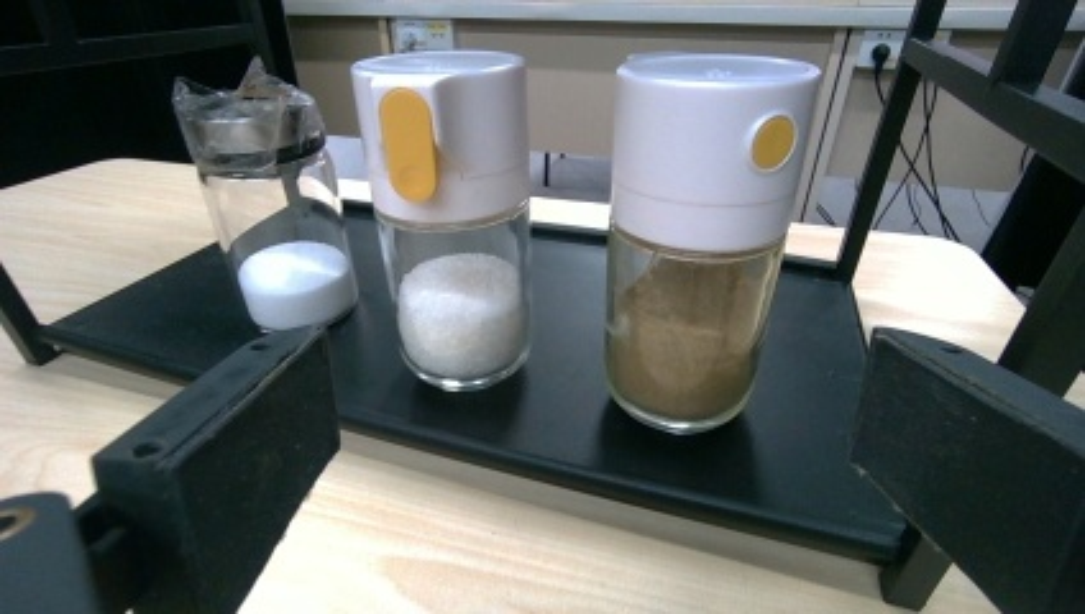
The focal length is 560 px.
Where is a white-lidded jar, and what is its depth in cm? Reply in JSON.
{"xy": [438, 98], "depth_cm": 16.1}
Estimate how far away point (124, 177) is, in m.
0.532
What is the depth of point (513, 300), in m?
0.221
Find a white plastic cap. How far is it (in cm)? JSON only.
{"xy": [712, 108], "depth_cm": 14.8}
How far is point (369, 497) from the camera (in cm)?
20.7
